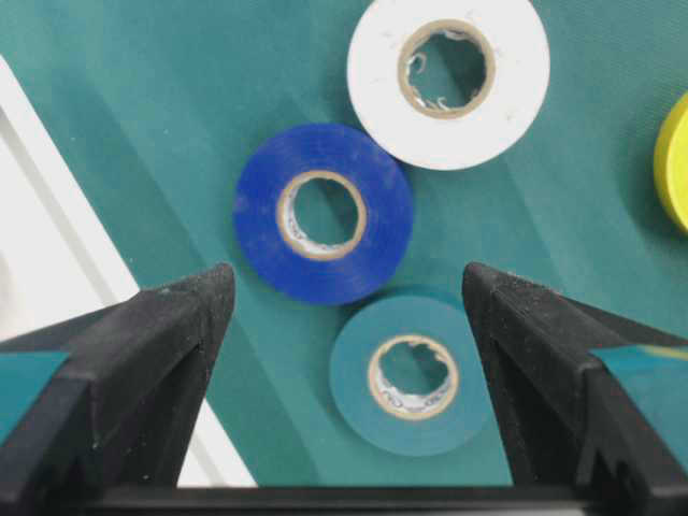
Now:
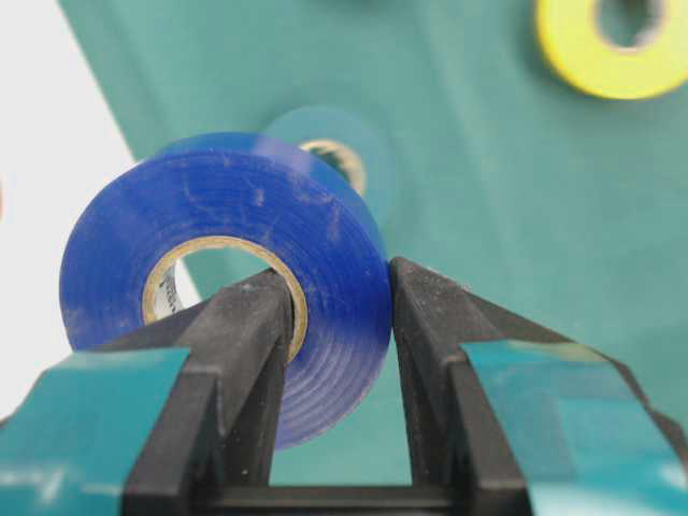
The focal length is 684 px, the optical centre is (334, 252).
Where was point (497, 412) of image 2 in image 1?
on the gripper
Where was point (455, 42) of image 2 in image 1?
[544, 207]
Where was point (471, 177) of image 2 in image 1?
hidden
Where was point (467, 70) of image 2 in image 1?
[562, 236]
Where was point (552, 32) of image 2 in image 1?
[663, 194]
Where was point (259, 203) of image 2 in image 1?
moved
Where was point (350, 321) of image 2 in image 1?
moved
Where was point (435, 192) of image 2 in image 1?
hidden
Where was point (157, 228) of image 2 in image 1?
moved
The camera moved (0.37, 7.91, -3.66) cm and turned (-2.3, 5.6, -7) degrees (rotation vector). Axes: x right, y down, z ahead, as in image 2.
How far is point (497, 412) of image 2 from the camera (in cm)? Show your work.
Match in image 1: it moves with the camera, so can't triangulate
Estimated depth ≈ 7.7 cm
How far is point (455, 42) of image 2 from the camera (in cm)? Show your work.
Match in image 1: (544, 207)
Lens distortion: small
Without the rotation = (544, 207) rotated by (2.3, -5.6, 7) degrees = (479, 202)
Disparity in y = 202 − 42 = 160 px
Pixels from centre = 202 − 252 = -50 px
Depth = (focal length × move down − pixels from centre × move ahead) / disparity = (684 × 7.91 − (-50) × (-3.66)) / 160 = (5410.44 − 183) / 160 = 5227.44 / 160 = 32.7 cm
